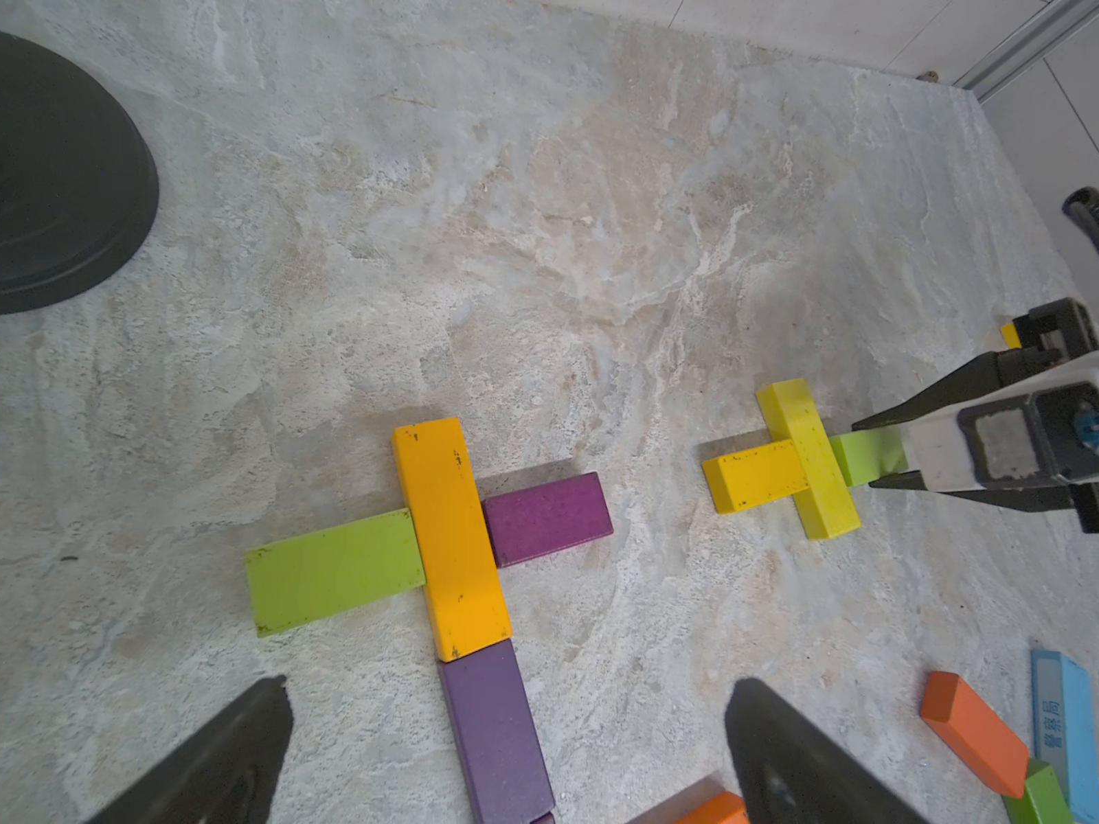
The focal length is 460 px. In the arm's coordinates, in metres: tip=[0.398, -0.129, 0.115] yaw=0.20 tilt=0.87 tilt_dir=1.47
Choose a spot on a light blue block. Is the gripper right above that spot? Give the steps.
Light blue block: pixel (1054, 691)
Going straight down, the gripper lands at: (427, 654)
Error right in the image ≈ 0.391 m
Error up in the image ≈ -0.028 m
Image right, in the arm's axes = (cos(yaw), sin(yaw)) = (cos(0.20), sin(0.20)) = (0.980, 0.199)
Image up, in the arm's axes = (-sin(yaw), cos(yaw)) = (-0.199, 0.980)
Move = error right × image right + error up × image up = 0.391 × (0.980, 0.199) + (-0.028) × (-0.199, 0.980) = (0.389, 0.050) m
Target = tip + move = (0.398, -0.129) + (0.389, 0.050) = (0.787, -0.079) m
Length of the move = √(0.389² + 0.050²) = 0.392 m
Lined up (within 0.02 m)? 0.392 ≥ 0.02, so no
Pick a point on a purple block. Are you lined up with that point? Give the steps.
Purple block: pixel (499, 753)
Going straight down, the gripper lands at: (427, 654)
Error right in the image ≈ 0.026 m
Error up in the image ≈ -0.031 m
Image right, in the arm's axes = (cos(yaw), sin(yaw)) = (cos(0.20), sin(0.20)) = (0.980, 0.199)
Image up, in the arm's axes = (-sin(yaw), cos(yaw)) = (-0.199, 0.980)
Move = error right × image right + error up × image up = 0.026 × (0.980, 0.199) + (-0.031) × (-0.199, 0.980) = (0.032, -0.025) m
Target = tip + move = (0.398, -0.129) + (0.032, -0.025) = (0.430, -0.154) m
Length of the move = √(0.032² + (-0.025)²) = 0.041 m
Lined up (within 0.02 m)? 0.041 ≥ 0.02, so no
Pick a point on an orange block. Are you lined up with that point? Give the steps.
Orange block: pixel (957, 713)
Going straight down, the gripper lands at: (427, 654)
Error right in the image ≈ 0.288 m
Error up in the image ≈ -0.034 m
Image right, in the arm's axes = (cos(yaw), sin(yaw)) = (cos(0.20), sin(0.20)) = (0.980, 0.199)
Image up, in the arm's axes = (-sin(yaw), cos(yaw)) = (-0.199, 0.980)
Move = error right × image right + error up × image up = 0.288 × (0.980, 0.199) + (-0.034) × (-0.199, 0.980) = (0.289, 0.024) m
Target = tip + move = (0.398, -0.129) + (0.289, 0.024) = (0.687, -0.105) m
Length of the move = √(0.289² + 0.024²) = 0.290 m
Lined up (within 0.02 m)? 0.290 ≥ 0.02, so no
